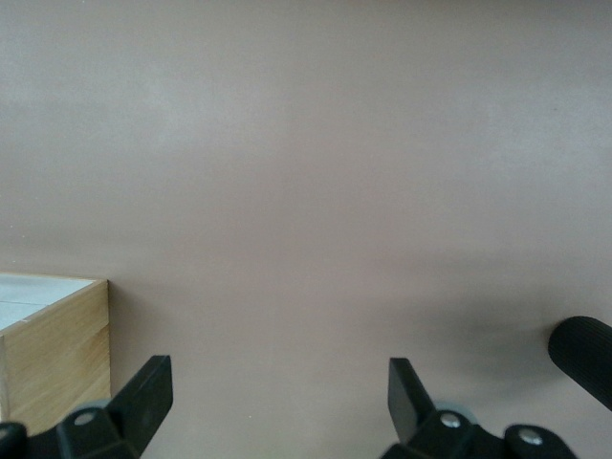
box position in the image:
[57, 348]
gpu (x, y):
Not visible
